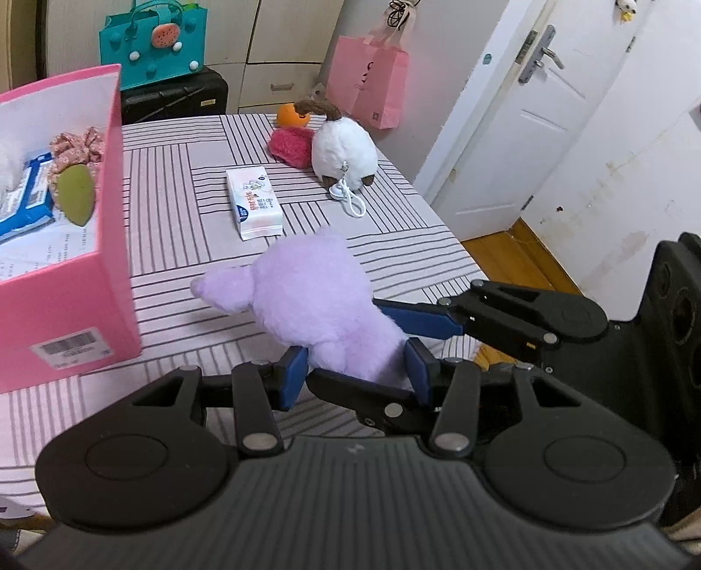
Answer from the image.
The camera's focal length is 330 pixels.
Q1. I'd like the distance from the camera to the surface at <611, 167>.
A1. 117.2 cm

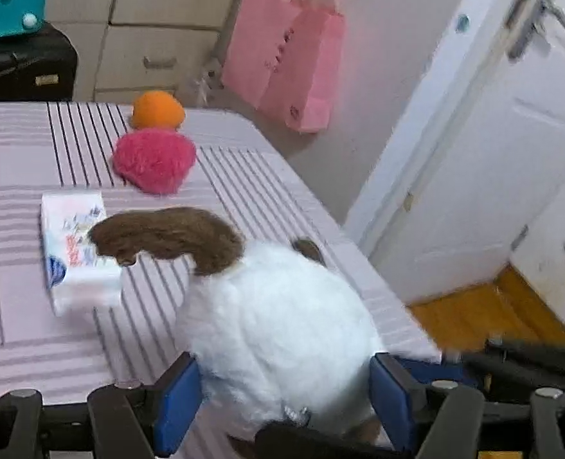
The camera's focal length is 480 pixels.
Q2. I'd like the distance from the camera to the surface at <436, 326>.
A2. 142.9 cm

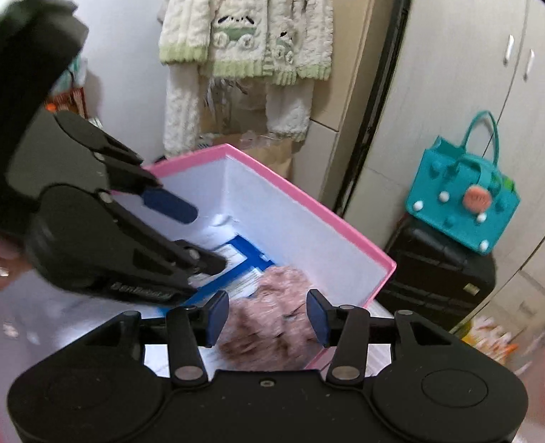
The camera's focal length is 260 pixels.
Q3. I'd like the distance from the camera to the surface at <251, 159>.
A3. 25.4 cm

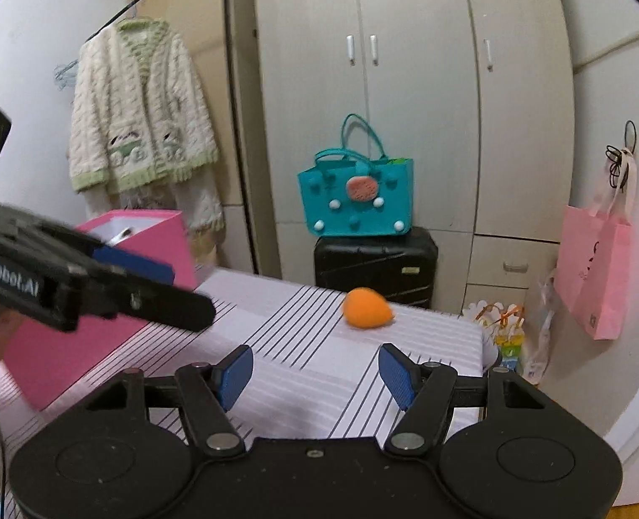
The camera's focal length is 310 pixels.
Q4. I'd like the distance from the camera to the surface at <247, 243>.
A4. 137.2 cm

